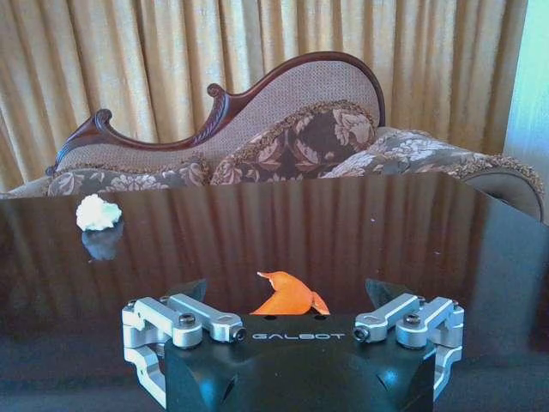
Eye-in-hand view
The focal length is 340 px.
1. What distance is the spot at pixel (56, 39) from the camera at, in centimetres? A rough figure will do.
197cm
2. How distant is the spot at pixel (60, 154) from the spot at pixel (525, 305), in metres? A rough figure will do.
1.92m
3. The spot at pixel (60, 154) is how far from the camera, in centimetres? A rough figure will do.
167cm
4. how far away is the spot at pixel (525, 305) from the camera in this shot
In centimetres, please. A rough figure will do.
22cm
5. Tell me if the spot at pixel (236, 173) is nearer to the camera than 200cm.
yes
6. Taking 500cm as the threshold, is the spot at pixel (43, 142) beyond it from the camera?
no
